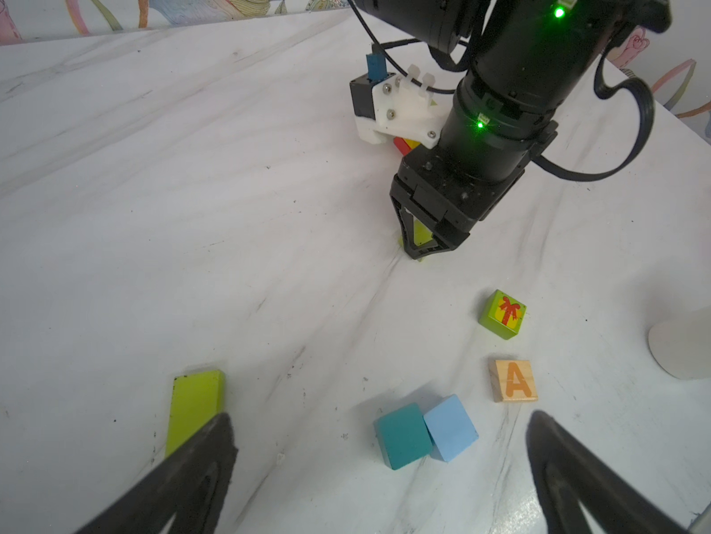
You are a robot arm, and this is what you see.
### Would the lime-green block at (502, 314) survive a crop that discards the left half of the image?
yes

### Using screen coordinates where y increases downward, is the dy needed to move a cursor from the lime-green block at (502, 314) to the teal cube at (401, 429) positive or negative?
positive

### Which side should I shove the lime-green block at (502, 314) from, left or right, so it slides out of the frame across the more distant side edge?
right

